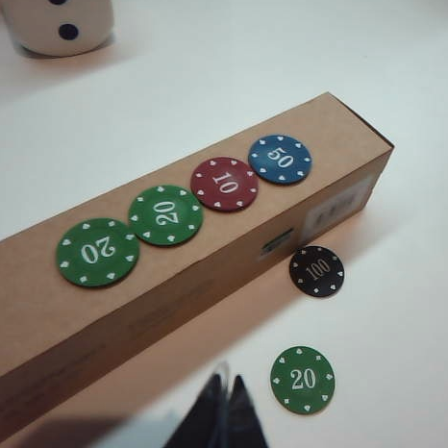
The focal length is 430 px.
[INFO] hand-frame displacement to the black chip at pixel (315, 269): 41 millimetres right, 99 millimetres down and 184 millimetres forward
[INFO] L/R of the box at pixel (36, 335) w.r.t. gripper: left
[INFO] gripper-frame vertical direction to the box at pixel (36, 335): down
